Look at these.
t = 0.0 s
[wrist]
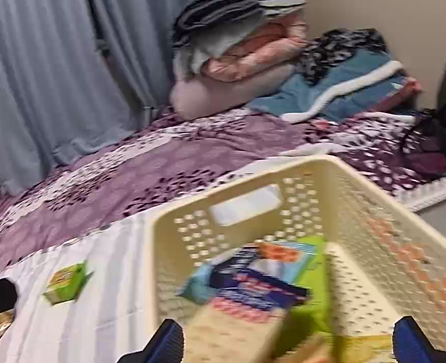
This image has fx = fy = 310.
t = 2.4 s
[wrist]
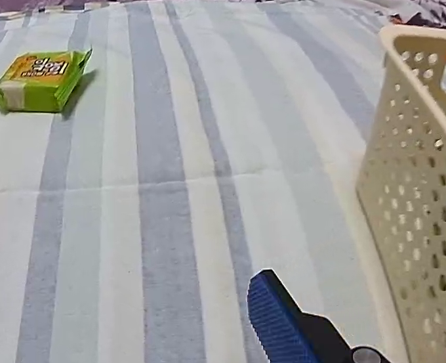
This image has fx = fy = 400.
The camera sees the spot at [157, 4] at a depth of 459 mm.
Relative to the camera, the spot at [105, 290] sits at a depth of 198 mm.
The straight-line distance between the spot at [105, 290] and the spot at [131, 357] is 40 mm.
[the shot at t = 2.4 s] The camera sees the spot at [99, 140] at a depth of 271 mm.
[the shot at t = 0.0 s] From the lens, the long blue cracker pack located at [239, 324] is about 151 mm away.
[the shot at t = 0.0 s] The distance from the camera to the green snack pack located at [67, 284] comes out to 405 mm.
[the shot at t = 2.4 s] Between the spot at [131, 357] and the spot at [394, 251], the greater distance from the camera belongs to the spot at [394, 251].
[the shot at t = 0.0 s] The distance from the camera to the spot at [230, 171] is 822 mm.
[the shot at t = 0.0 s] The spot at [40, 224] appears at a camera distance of 948 mm.
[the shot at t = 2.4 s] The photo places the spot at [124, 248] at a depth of 215 mm.
